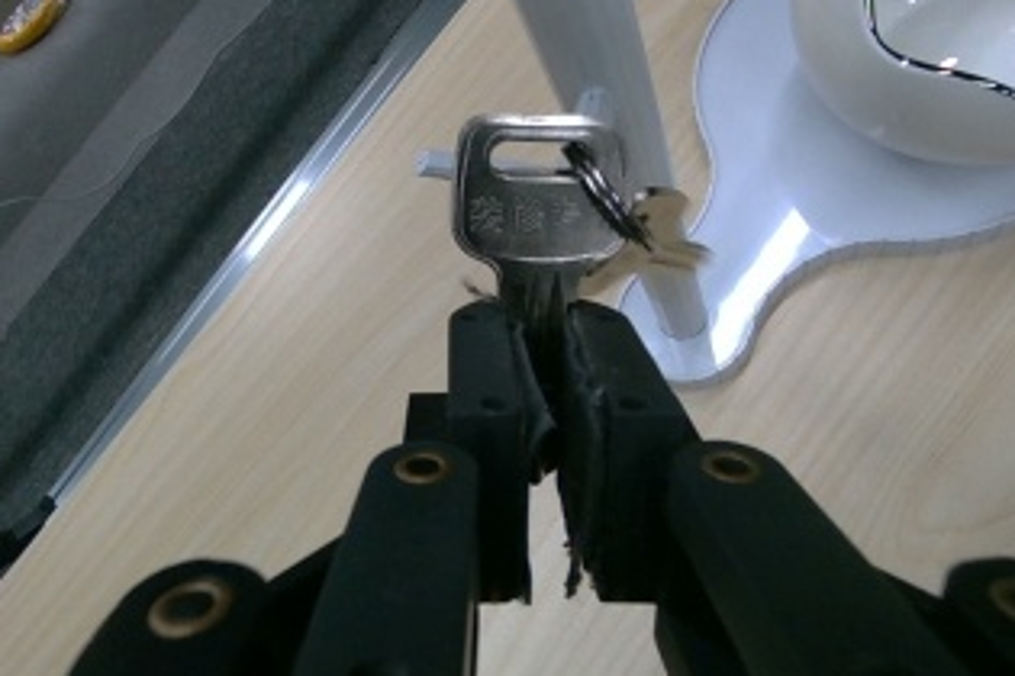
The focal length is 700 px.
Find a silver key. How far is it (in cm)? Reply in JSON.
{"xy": [530, 230], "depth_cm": 11.3}
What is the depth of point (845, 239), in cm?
29.3
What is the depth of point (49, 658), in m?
0.37
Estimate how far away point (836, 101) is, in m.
0.27
